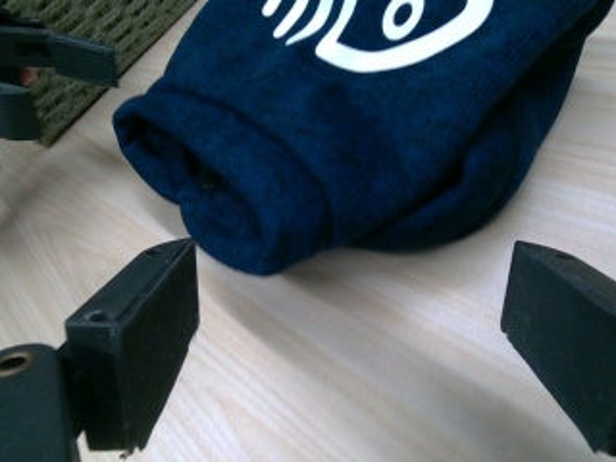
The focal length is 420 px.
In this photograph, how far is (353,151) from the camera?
14.8 centimetres

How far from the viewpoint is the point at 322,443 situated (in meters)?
0.144

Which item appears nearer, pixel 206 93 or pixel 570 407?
pixel 570 407

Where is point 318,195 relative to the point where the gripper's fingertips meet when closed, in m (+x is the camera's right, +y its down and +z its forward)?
(-0.006, -0.018, 0.029)

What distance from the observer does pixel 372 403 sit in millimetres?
145

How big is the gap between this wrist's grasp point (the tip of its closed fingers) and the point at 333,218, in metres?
0.029

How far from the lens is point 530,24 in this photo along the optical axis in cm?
14.0

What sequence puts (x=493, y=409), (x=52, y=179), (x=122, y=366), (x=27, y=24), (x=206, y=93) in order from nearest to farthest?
(x=122, y=366), (x=493, y=409), (x=206, y=93), (x=27, y=24), (x=52, y=179)

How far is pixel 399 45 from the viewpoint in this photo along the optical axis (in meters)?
0.171

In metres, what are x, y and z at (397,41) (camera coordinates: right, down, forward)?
(0.037, -0.078, 0.172)

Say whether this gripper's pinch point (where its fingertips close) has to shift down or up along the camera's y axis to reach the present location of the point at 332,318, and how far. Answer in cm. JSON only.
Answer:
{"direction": "down", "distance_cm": 2.9}

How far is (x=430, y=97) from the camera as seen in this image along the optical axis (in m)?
0.150

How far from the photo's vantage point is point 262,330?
178 mm

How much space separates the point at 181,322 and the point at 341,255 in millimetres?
105

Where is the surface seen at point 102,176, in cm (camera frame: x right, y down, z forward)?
(-14.5, -3.9, 29.6)

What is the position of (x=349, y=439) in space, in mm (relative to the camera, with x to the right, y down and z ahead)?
(14, 71, 142)

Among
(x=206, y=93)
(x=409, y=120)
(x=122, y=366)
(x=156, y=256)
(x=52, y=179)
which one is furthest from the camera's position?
(x=52, y=179)

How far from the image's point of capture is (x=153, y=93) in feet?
0.711

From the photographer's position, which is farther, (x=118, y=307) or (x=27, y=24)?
(x=27, y=24)

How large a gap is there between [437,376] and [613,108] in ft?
0.423

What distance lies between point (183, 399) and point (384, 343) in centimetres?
8.8

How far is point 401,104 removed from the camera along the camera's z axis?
0.161 m

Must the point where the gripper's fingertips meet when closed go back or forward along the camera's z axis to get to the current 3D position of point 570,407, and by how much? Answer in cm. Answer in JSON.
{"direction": "back", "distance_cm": 3.6}

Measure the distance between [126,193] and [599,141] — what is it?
0.847 ft

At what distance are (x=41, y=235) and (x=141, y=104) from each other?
144 mm

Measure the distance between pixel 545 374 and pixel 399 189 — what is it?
0.074 meters
